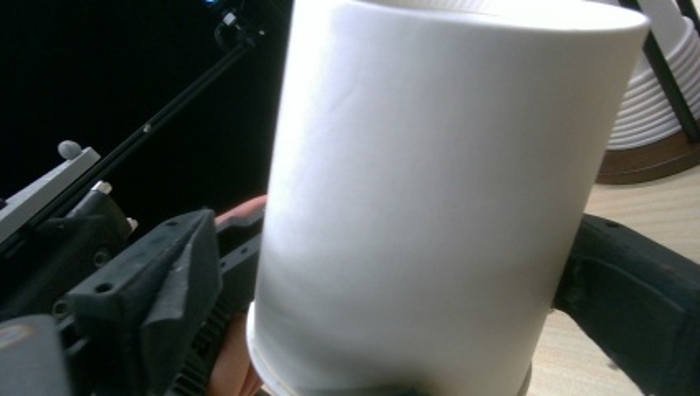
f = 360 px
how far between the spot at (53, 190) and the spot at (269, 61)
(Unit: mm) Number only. 1414
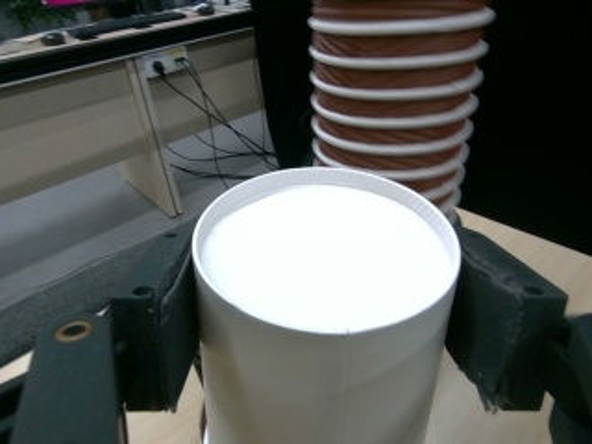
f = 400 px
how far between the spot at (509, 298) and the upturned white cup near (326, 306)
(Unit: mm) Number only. 31
